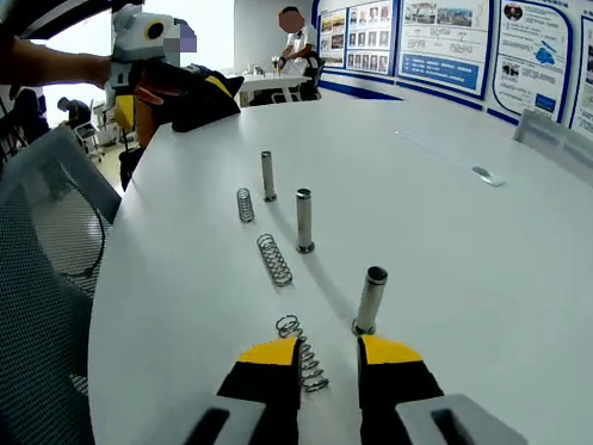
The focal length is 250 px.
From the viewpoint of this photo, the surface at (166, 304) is 177 millimeters away.
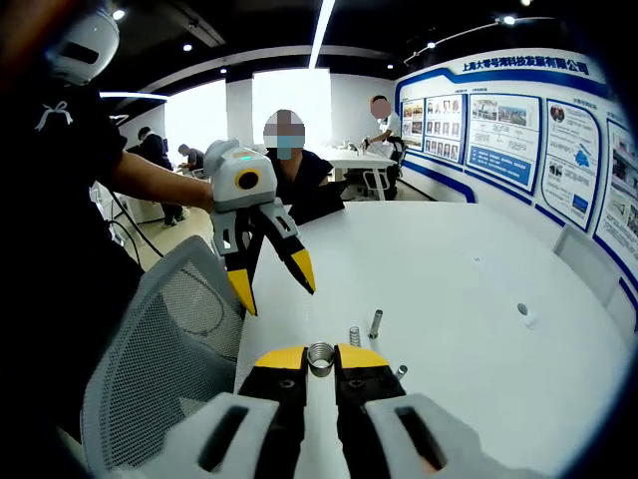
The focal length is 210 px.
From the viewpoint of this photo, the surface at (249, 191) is 220 millimeters away.
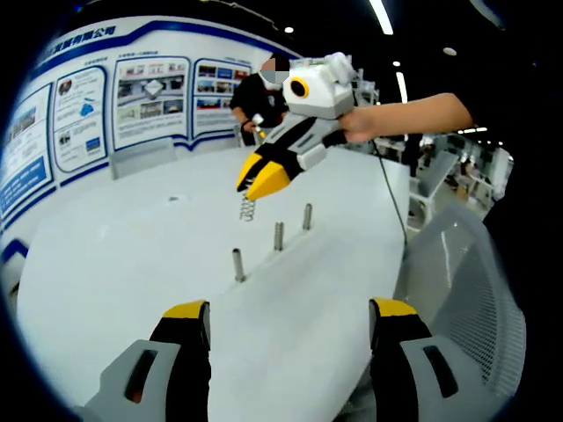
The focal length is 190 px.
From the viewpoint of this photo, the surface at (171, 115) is 1621 millimeters away.
